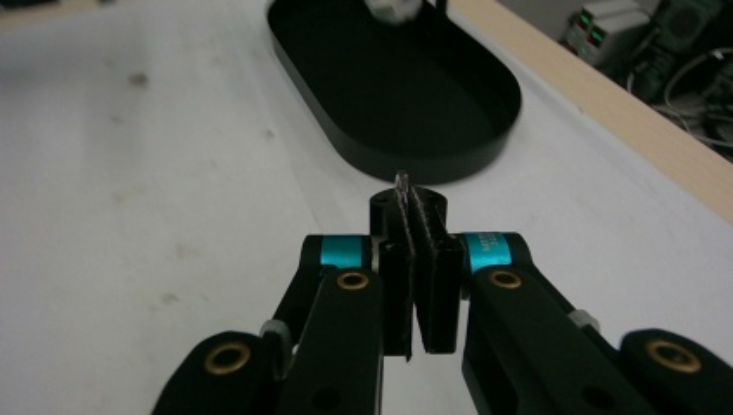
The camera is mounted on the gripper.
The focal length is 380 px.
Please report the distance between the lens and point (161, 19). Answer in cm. roughly 42.0 centimeters
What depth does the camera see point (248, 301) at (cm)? roughly 22.0 centimeters
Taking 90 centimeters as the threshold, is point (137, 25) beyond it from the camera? no
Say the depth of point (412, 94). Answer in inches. roughly 13.0 inches
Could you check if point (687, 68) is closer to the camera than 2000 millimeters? yes
